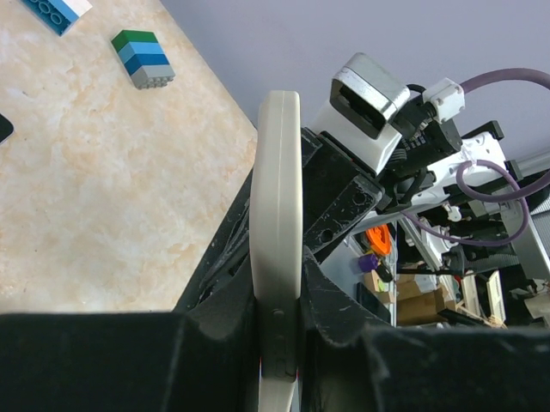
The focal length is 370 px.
Operator: Next: the surface at (362, 55) or the surface at (163, 224), which is closer to the camera?
Robot: The surface at (362, 55).
Operator: Next: the surface at (370, 271) or the surface at (526, 93), which is closer to the camera?
Robot: The surface at (526, 93).
Operator: Next: the surface at (280, 147) or the surface at (305, 39), which is closer to the camera?
Robot: The surface at (280, 147).
Operator: What's the distance to the surface at (314, 312) from the camera position (cm)?
Robot: ~8.3 cm.
Operator: In the actual world, the surface at (314, 312) is how far from the surface at (362, 55) (cm)?
Robot: ~17.8 cm.
